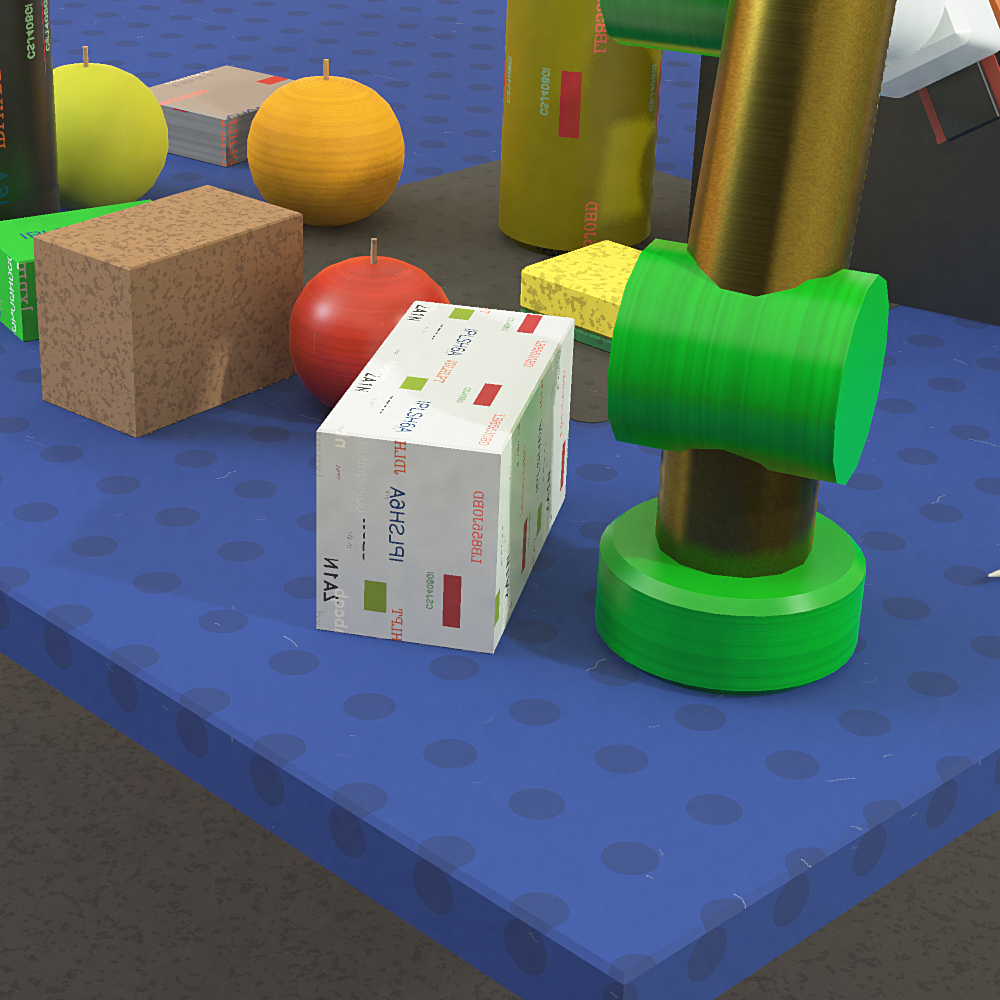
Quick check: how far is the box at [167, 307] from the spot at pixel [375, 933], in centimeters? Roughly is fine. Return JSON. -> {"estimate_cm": 95}
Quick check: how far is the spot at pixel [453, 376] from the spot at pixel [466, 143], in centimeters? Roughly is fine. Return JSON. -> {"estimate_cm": 54}
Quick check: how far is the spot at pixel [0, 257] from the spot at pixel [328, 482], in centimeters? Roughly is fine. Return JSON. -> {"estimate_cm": 31}
